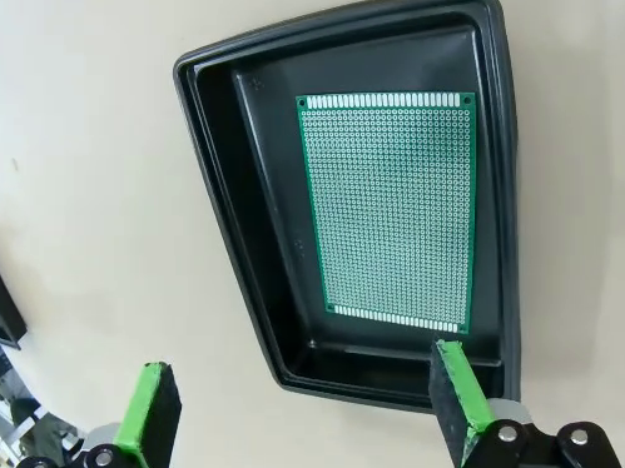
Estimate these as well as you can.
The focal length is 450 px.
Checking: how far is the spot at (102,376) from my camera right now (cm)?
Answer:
44.5 cm.
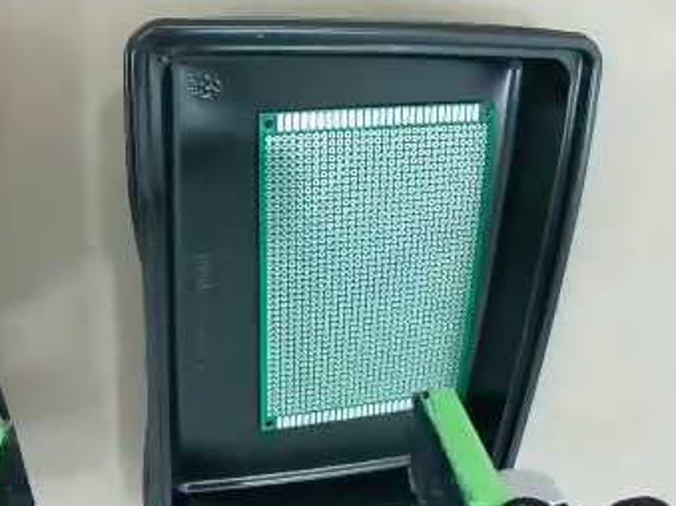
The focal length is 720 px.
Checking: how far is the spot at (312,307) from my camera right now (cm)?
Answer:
24.6 cm.
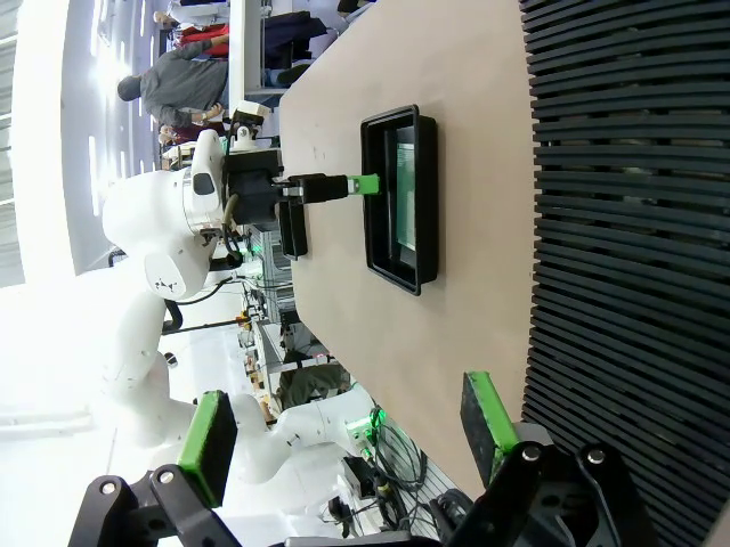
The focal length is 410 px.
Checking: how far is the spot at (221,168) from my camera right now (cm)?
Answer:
43.8 cm.
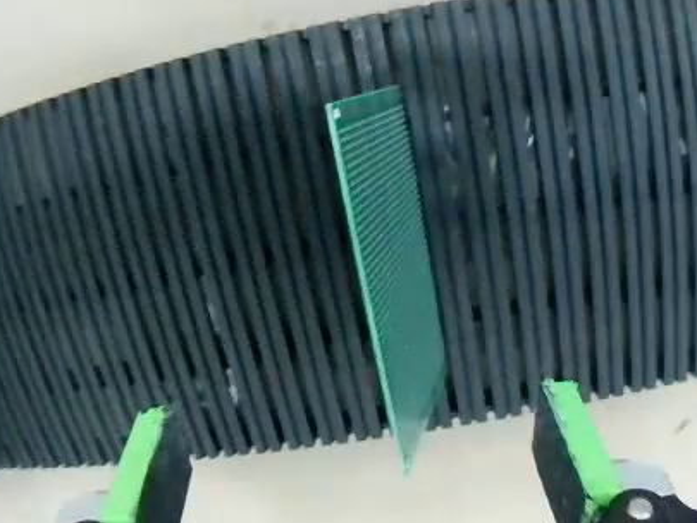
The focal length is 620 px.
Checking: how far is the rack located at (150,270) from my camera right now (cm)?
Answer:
25.6 cm.
